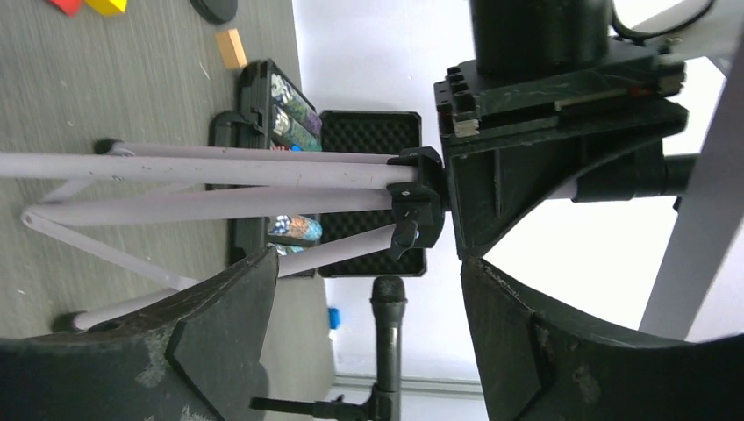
After the wrist spins the camera 180 degrees about its viewing axis, where does the silver leg @ (22,166) appear, left or right? right
Suppose a robot labels objects in order along a horizontal pass, and the microphone @ (389,300) gets a later label than the silver leg @ (22,166). Did it start at the right or left? left
Rejecting the object shown lower in the frame, which of the silver leg @ (22,166) or the microphone @ (389,300) would be chosen? the silver leg
If you scatter-plot the objects' pixel coordinates on matplotlib's default y-up axes without inverting them, which of the microphone @ (389,300) or the silver leg @ (22,166) is plotted lower? the silver leg
If I tell someone to run a cable straight from the camera to one object, which needs more cable, the silver leg @ (22,166) or the microphone @ (389,300)? the microphone
